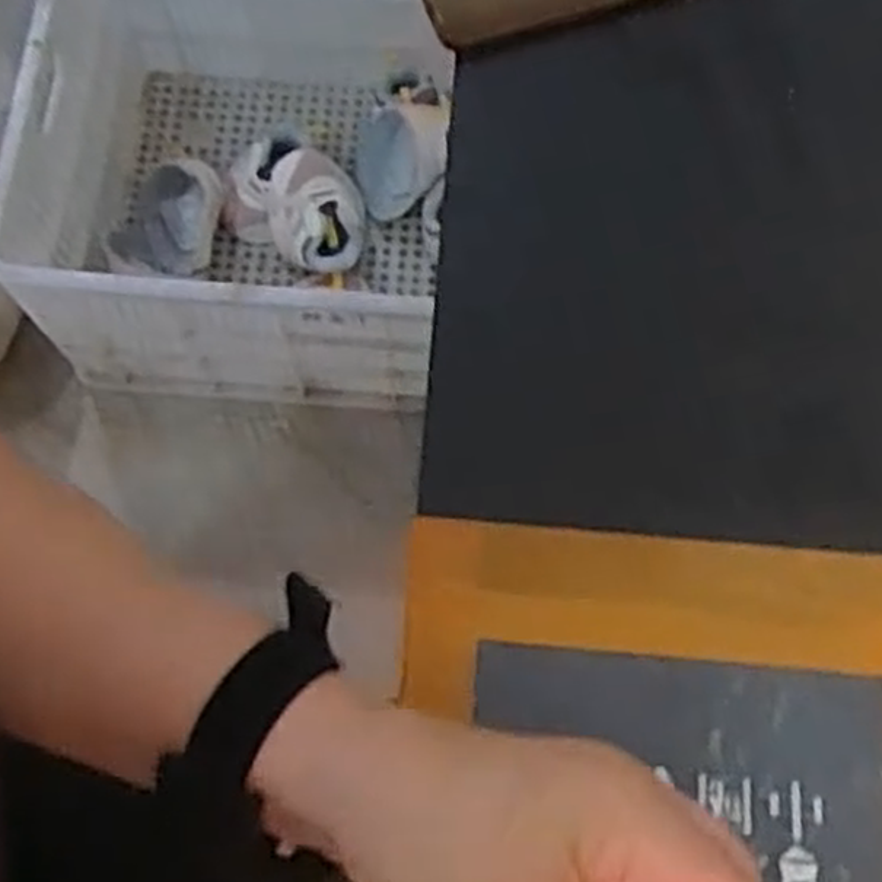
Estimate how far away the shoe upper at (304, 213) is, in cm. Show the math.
Edge pixels: (229, 171), (365, 242)
Actual size ≈ 16.4 cm
Size in pixels = √((365 − 229)² + (242 − 171)²) = 153 px
Focal length ≈ 1160 px
Depth = focal length × actual size / size in pixels = 1160 × 16.4 / 153 = 124.3 cm
